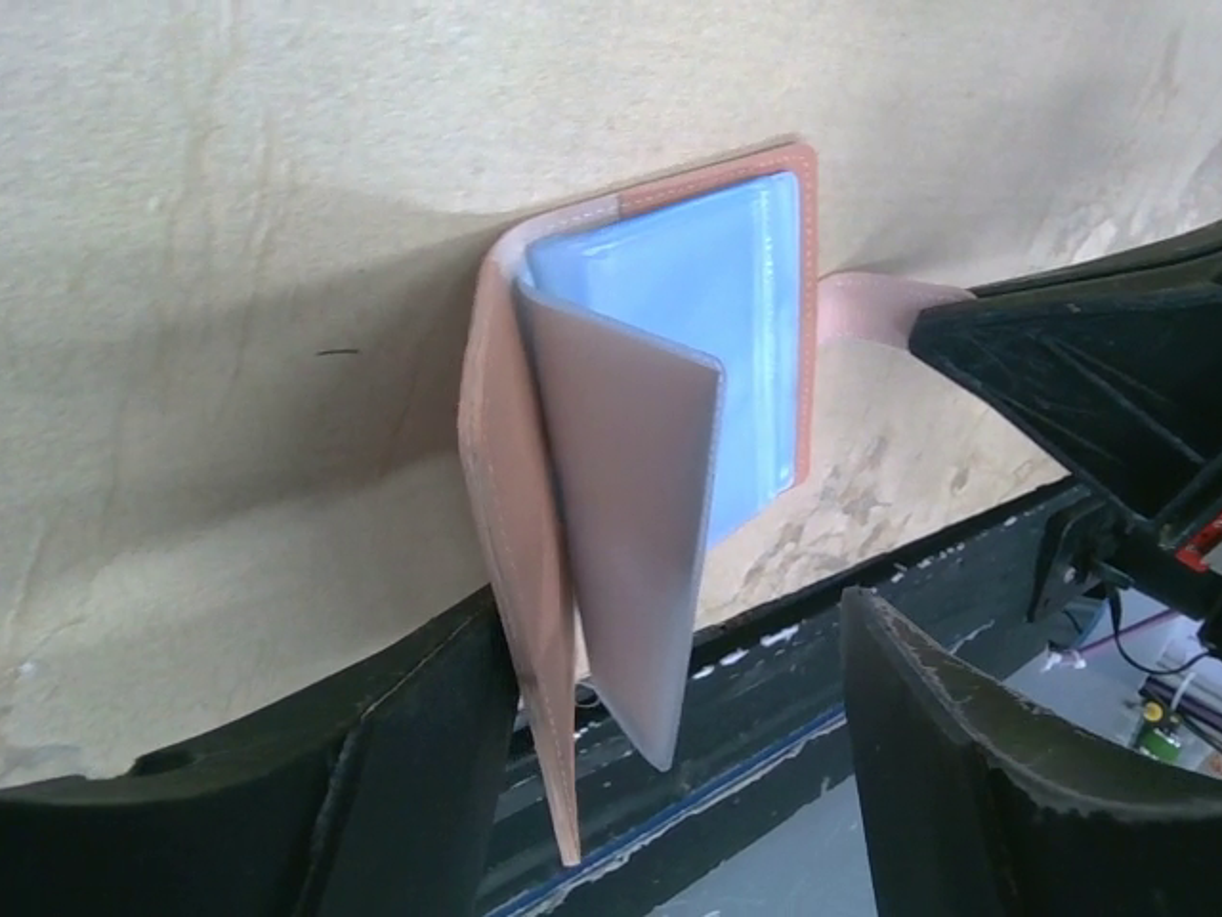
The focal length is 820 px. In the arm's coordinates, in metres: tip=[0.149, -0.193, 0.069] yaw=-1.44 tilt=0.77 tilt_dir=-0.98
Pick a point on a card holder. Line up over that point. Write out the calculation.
Card holder: at (568, 409)
Spot straight below the gripper: (508, 466)
Error right in the image ~ -0.008 m (measured parallel to the ground, though from here the point appears right of the landing spot)
Error up in the image ~ 0.033 m
Image right, in the arm's axes = (cos(yaw), sin(yaw)) = (cos(-1.44), sin(-1.44)) = (0.130, -0.991)
Image up, in the arm's axes = (-sin(yaw), cos(yaw)) = (0.991, 0.130)
Move = error right * image right + error up * image up = -0.008 * (0.130, -0.991) + 0.033 * (0.991, 0.130) = (0.032, 0.012) m
New position = tip + move = (0.149, -0.193) + (0.032, 0.012) = (0.181, -0.181) m
Distance to move = sqrt(0.032**2 + 0.012**2) = 0.034 m
Lined up before moving (within 0.02 m)? 0.034 >= 0.02, so no
